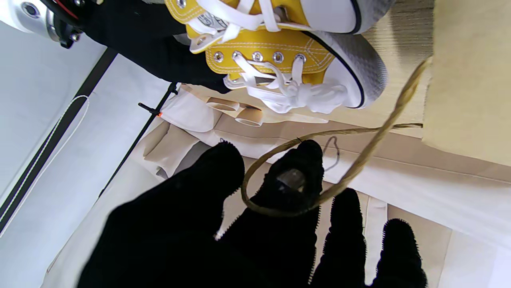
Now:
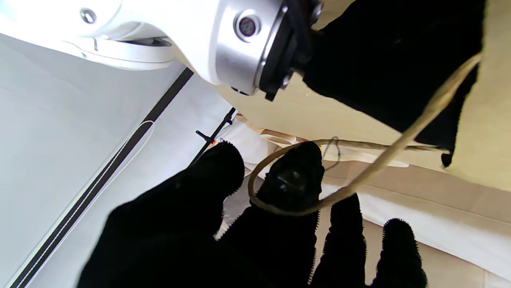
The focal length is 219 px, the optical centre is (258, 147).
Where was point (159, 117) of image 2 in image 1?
[94, 90]
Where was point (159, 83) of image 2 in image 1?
[86, 51]
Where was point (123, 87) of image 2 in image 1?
[41, 58]
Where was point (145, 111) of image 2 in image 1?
[76, 86]
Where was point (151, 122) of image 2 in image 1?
[84, 97]
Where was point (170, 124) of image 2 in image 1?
[108, 97]
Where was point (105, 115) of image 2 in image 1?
[25, 91]
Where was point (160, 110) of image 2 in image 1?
[93, 83]
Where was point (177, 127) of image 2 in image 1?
[116, 100]
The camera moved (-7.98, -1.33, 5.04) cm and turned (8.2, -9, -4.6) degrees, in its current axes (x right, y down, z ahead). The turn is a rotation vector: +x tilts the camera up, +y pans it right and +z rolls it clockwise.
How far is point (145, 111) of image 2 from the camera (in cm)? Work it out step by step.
In image 1: (76, 86)
Lens distortion: small
Without the rotation = (76, 86) rotated by (-8.2, 9, 4.6) degrees = (136, 112)
Parallax in x = 136 - 145 = -9 px, too small to triangulate
Depth by eye ≈ 96.4 cm
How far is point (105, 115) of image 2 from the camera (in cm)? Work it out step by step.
In image 1: (25, 91)
Lens distortion: too large to triangulate
Depth by eye ≈ 85.6 cm
